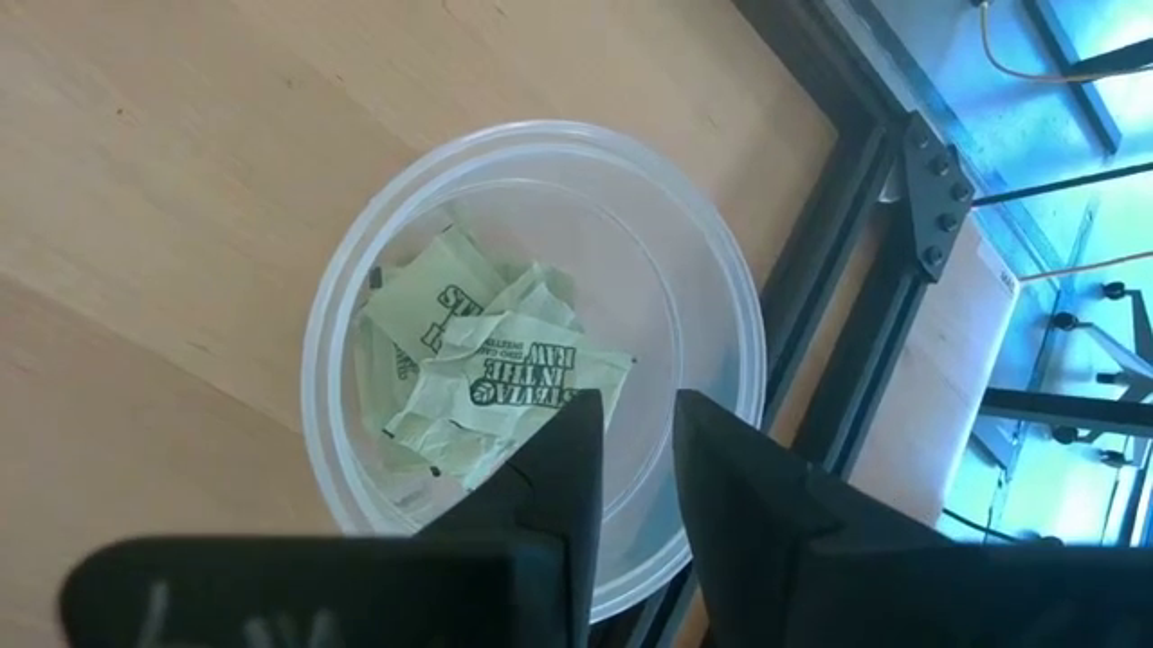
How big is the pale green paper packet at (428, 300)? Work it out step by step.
True span ≈ 3.5 cm
Edge pixels: (389, 338), (479, 252)
Span in pixels = √((479 - 389)² + (338 - 252)²) = 124 px
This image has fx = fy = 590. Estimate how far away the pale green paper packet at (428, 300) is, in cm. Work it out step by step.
Depth = focal length · true span / span in pixels = 590 · 3.5 / 124 = 16.7 cm
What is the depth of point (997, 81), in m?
1.97
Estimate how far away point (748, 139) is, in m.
0.26
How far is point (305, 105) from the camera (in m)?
0.18
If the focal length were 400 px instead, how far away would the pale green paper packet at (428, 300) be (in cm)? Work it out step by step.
Depth = focal length · true span / span in pixels = 400 · 3.5 / 124 = 11.3 cm
